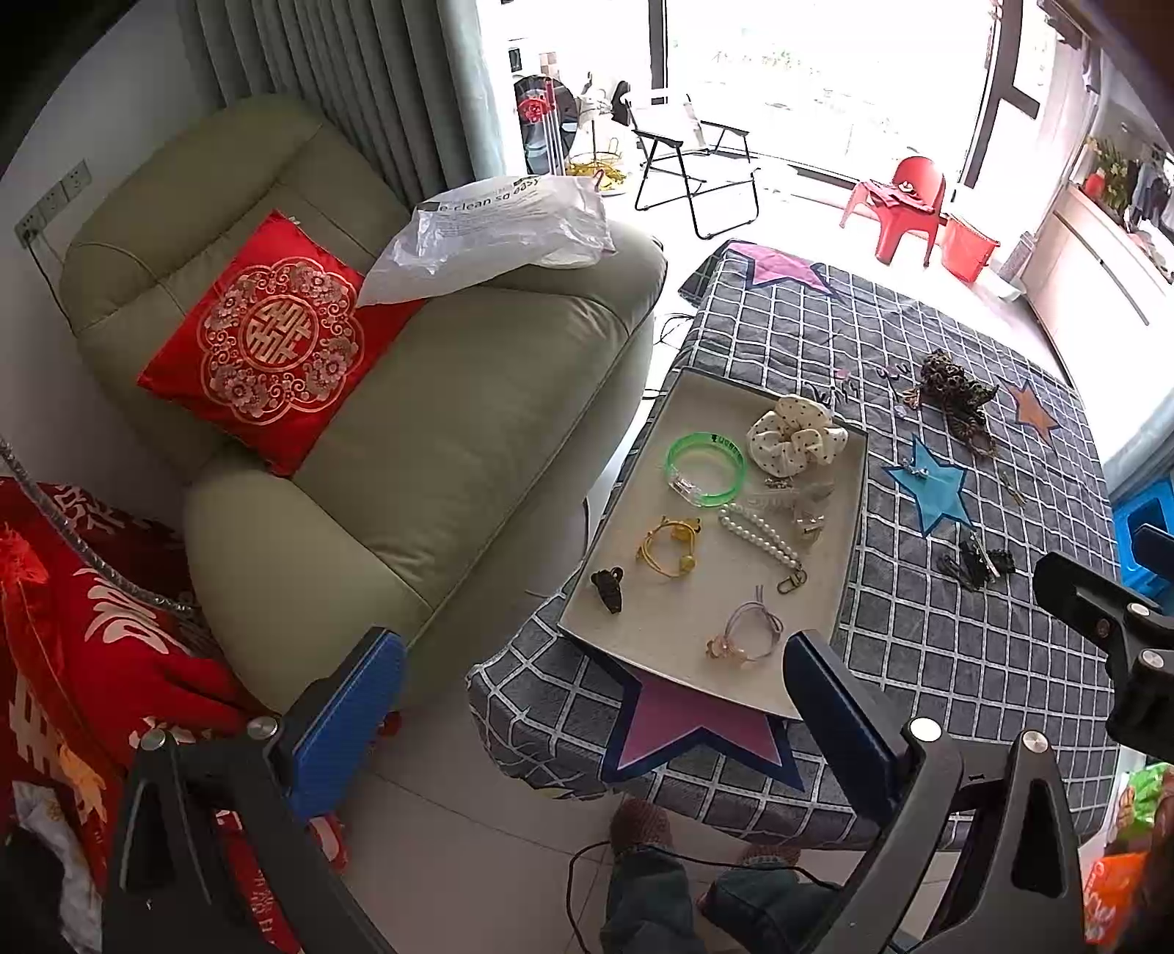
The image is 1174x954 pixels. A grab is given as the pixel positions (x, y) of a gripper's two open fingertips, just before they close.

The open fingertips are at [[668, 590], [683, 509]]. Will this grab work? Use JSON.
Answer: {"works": true}

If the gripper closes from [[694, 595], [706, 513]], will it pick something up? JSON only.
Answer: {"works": false, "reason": "slips"}

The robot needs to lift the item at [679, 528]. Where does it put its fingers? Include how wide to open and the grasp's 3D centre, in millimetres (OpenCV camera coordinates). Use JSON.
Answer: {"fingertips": [[633, 572], [710, 517]], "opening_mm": 88, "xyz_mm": [71, 38, 391]}

